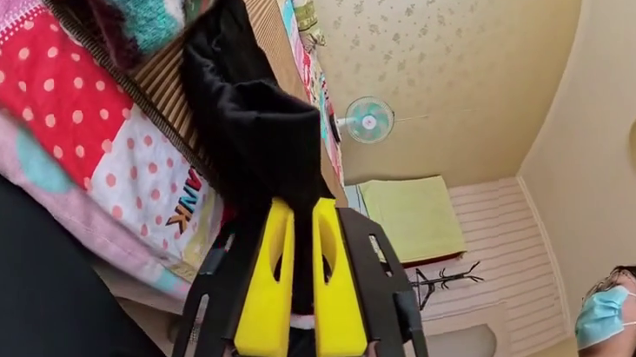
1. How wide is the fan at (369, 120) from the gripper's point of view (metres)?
0.46 metres.
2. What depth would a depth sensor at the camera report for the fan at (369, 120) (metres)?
2.19 metres.
